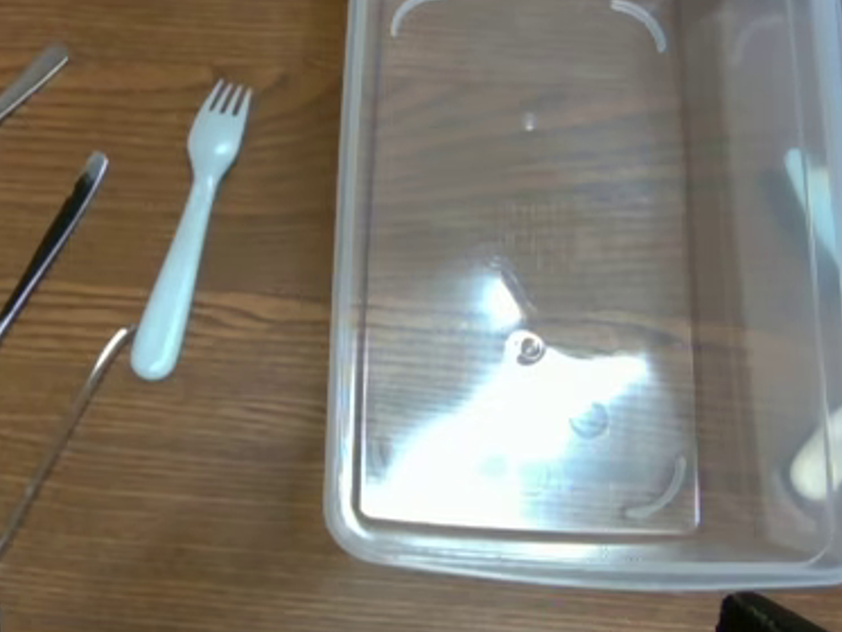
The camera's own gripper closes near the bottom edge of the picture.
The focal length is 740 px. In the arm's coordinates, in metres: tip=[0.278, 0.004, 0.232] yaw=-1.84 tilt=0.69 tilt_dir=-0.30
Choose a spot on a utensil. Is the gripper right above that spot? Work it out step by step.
Utensil: pixel (213, 143)
Where the gripper would land: (340, 554)
Offset right in the image ≈ -0.066 m
Offset up in the image ≈ 0.198 m
Image right, in the arm's axes = (cos(yaw), sin(yaw)) = (cos(-1.84), sin(-1.84)) = (-0.266, -0.964)
Image up, in the arm's axes = (-sin(yaw), cos(yaw)) = (0.964, -0.266)
Move = offset right × image right + offset up × image up = -0.066 × (-0.266, -0.964) + 0.198 × (0.964, -0.266) = (0.208, 0.011) m
New position = tip + move = (0.278, 0.004) + (0.208, 0.011) = (0.486, 0.015) m
Distance to move = √(0.208² + 0.011²) = 0.208 m
Lined up (within 0.02 m)? 0.208 ≥ 0.02, so no
